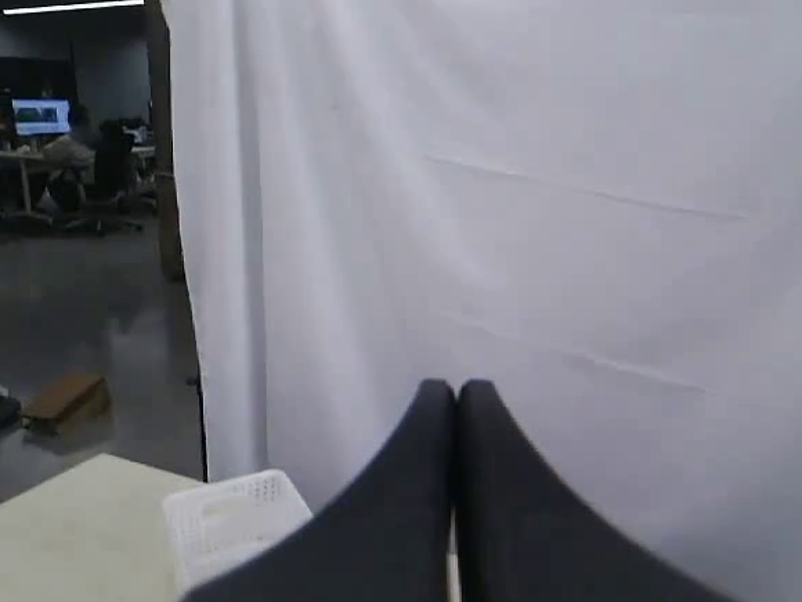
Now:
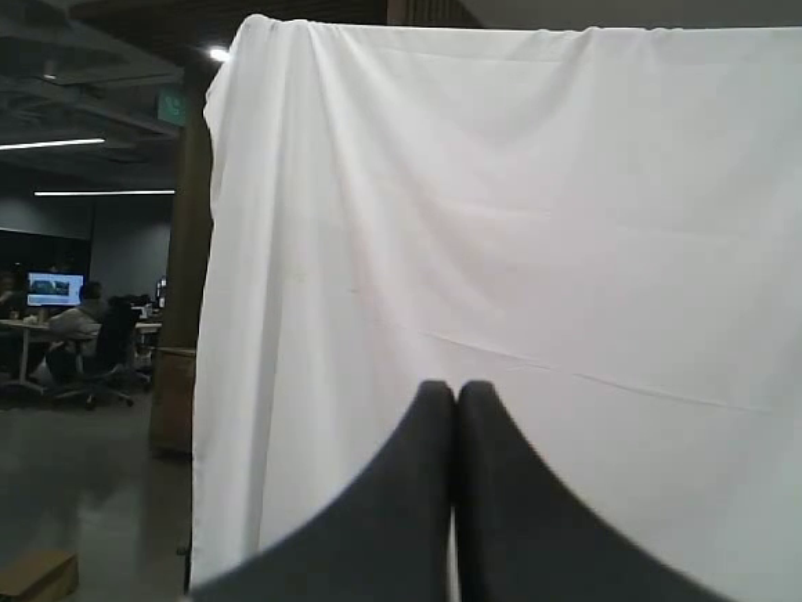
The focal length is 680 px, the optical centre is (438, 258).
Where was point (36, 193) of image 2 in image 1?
[5, 11]
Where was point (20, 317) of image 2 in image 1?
[12, 148]
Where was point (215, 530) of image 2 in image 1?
[221, 361]
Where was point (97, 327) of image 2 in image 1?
[92, 153]
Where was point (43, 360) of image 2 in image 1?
[45, 190]
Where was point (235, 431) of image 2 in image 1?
[227, 265]
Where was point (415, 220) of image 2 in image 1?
[401, 16]
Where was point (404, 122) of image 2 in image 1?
out of view
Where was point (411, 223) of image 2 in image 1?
[396, 20]
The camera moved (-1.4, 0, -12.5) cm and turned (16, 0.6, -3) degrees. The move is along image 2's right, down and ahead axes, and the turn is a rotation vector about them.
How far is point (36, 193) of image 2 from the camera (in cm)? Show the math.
Match in image 1: (5, 11)
Lens distortion: small
With the camera's turn undone = (5, 11) rotated by (-16, -0.6, 3) degrees = (30, 189)
Parallax in x = 30 - 36 = -6 px, too small to triangulate
Depth ≈ 600.3 cm
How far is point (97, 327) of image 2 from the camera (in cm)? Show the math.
Match in image 1: (92, 153)
Lens distortion: small
With the camera's turn undone = (92, 153) rotated by (-16, -0.6, 3) degrees = (87, 326)
Parallax in x = 87 - 97 = -10 px
Pixels from centre = 87 - 438 = -351 px
Depth = (focal length · move right - pixels from centre · move ahead) / parallax = (680 · (-1.4) - (-351) · (-12.5)) / (-10) = (-952 - 4387.5) / (-10) = -5339.5 / (-10) = 534.0 cm
